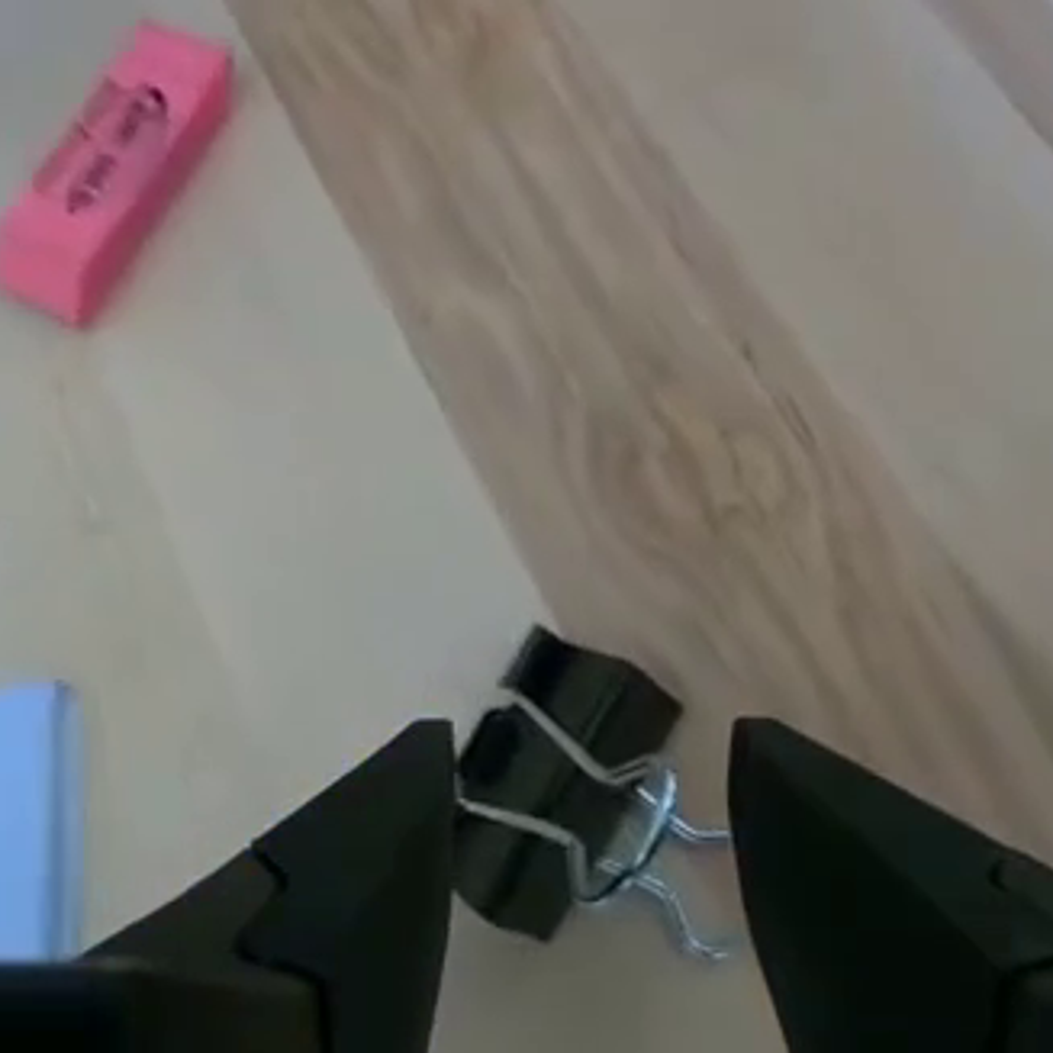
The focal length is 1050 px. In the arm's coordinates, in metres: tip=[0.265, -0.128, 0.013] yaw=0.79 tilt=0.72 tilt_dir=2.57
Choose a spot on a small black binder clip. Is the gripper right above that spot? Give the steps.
Small black binder clip: at (555, 784)
Spot straight below the gripper: (607, 785)
Offset right in the image ≈ -0.006 m
Offset up in the image ≈ 0.000 m
Image right, in the arm's axes = (cos(yaw), sin(yaw)) = (cos(0.79), sin(0.79)) = (0.704, 0.710)
Image up, in the arm's axes = (-sin(yaw), cos(yaw)) = (-0.710, 0.704)
Move = offset right × image right + offset up × image up = -0.006 × (0.704, 0.710) + 0.000 × (-0.710, 0.704) = (-0.004, -0.004) m
New position = tip + move = (0.265, -0.128) + (-0.004, -0.004) = (0.261, -0.132) m
Length of the move = √((-0.004)² + (-0.004)²) = 0.006 m
Lined up (within 0.02 m)? 0.006 < 0.02, so yes
